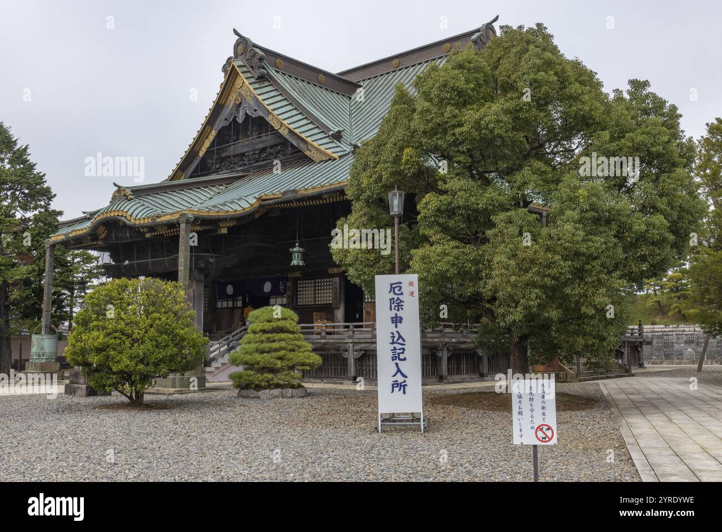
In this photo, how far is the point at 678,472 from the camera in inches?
270

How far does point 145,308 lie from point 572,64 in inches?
437

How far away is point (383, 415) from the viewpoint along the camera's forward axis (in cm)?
1205

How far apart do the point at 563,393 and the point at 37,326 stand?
21.5 m

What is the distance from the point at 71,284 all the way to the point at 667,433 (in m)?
25.6

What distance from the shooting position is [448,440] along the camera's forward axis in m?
9.52

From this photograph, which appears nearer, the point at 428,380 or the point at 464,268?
the point at 464,268

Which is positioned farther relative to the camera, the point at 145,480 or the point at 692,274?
the point at 692,274

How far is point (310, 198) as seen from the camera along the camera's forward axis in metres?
18.9

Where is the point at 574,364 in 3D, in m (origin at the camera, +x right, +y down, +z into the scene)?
(8.47, 3.92, 24.30)

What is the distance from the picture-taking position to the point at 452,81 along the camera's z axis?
12555mm

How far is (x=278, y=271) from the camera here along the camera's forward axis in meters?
23.5

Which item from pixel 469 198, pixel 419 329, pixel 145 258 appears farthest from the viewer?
pixel 145 258

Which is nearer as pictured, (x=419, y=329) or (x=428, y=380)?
(x=419, y=329)

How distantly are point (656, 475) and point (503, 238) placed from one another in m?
5.76

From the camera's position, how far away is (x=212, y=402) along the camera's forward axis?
1467 centimetres

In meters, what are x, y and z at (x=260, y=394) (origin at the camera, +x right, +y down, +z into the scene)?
(-2.62, 3.33, 15.90)

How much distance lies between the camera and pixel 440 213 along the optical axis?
12594 millimetres

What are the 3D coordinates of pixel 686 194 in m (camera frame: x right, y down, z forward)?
(7.02, -1.54, 13.20)

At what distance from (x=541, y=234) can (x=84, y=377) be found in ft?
40.0

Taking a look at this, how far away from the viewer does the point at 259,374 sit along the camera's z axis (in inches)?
617

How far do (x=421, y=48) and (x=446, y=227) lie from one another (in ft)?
57.7

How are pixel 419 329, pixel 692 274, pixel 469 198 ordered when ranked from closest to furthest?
pixel 419 329
pixel 469 198
pixel 692 274
